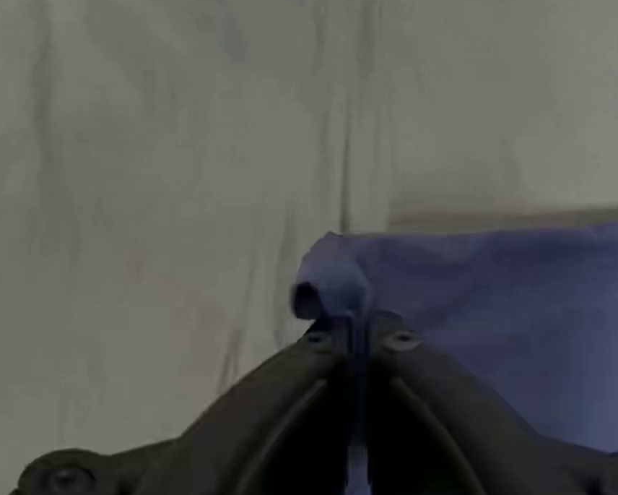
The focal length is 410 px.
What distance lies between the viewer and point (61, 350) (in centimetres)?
16.6

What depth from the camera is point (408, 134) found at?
8.10 inches

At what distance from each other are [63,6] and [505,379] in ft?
1.152

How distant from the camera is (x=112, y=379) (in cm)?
16.4

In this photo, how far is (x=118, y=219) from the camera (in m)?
0.184

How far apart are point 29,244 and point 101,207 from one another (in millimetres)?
44

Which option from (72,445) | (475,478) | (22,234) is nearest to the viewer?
(475,478)

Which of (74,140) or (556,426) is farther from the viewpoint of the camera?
(74,140)

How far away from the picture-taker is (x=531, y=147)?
209 millimetres

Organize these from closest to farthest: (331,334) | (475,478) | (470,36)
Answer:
(475,478)
(331,334)
(470,36)

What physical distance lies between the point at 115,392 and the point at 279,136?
0.472 feet

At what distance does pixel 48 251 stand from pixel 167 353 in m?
0.077

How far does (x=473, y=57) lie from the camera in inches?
8.89

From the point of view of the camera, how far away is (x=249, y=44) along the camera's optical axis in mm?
218

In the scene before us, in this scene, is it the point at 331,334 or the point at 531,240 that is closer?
the point at 331,334

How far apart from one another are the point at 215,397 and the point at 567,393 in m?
0.163

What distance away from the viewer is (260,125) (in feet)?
0.663

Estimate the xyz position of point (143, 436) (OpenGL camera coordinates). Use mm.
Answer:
(-70, -83, -159)

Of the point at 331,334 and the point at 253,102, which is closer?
the point at 331,334

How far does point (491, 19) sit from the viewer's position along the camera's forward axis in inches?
9.42

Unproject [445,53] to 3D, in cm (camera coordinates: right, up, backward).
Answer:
(8.5, 11.9, -22.5)

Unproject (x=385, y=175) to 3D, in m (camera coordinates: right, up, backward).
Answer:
(0.038, 0.035, -0.198)

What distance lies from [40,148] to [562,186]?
29.2 cm
